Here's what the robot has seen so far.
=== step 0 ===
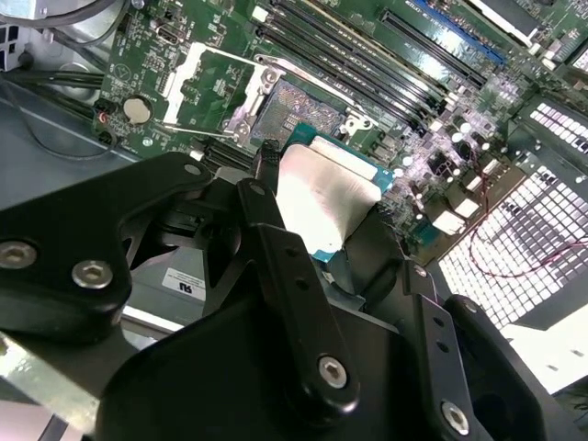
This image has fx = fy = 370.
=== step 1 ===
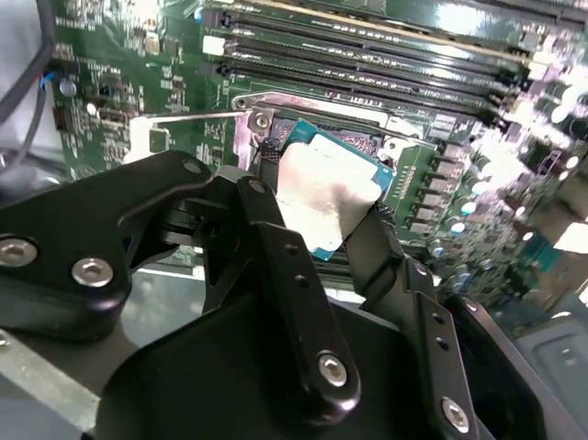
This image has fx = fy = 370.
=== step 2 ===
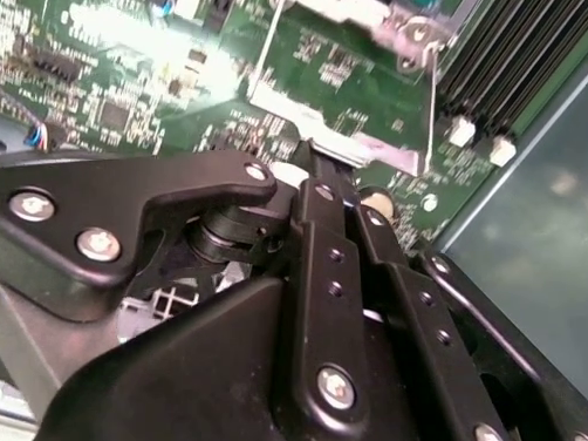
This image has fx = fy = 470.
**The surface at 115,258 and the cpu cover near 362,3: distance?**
13.7 cm

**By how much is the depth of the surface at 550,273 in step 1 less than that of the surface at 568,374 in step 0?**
28.1 cm

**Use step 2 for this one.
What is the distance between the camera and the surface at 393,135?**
20.2 cm

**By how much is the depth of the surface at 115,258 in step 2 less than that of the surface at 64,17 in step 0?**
12.1 cm

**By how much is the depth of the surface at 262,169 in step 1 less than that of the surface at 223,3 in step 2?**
2.9 cm

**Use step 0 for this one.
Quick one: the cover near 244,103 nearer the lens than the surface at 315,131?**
Nope

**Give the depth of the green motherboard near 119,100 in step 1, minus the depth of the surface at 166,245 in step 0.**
8.5 cm

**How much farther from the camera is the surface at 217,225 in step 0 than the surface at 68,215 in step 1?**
3.7 cm

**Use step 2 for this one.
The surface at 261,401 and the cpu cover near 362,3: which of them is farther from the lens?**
The cpu cover near 362,3

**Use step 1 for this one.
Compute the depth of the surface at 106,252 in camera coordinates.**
6.6 cm

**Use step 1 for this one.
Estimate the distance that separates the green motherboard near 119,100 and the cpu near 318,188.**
11.8 cm

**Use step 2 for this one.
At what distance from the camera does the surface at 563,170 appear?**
17.7 cm

